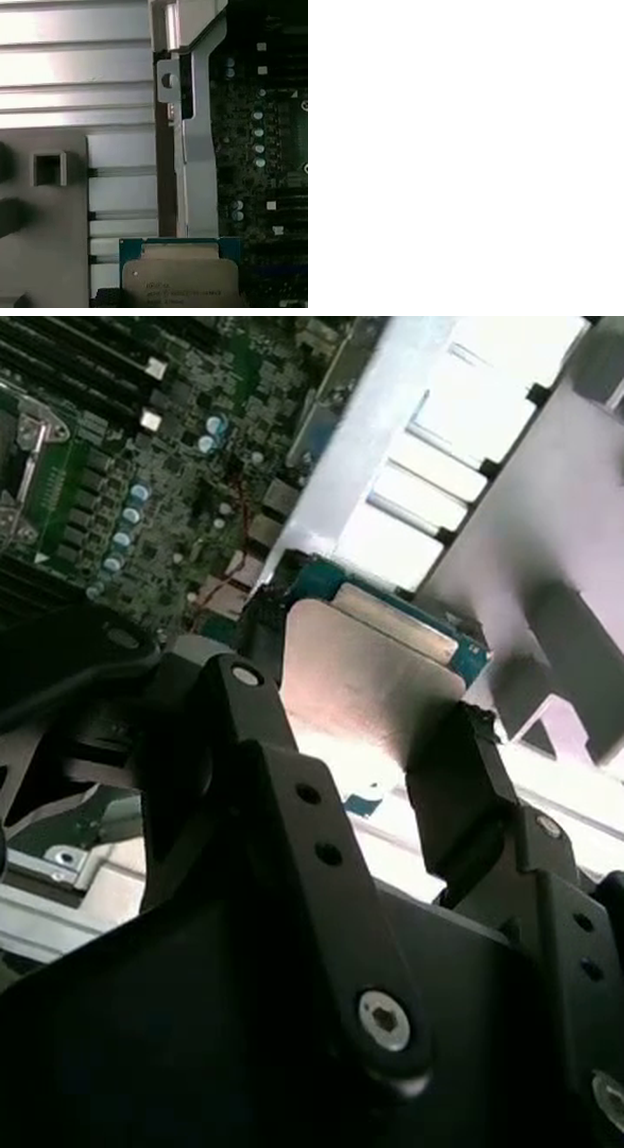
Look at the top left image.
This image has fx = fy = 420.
Estimate, in the real 3D scene, the distance from the spot at (262, 207) to the spot at (100, 13). Use centimetres. Just the number.

23.2

70 cm — is the spot at (262, 207) closer than that to the camera? (yes/no)

Yes.

Please report the distance between the lens and the spot at (169, 254). Use centimetres. Just the number.

15.6

how far is the spot at (59, 121) from the spot at (214, 31) in real life
Use centimetres. Just the number.

20.3

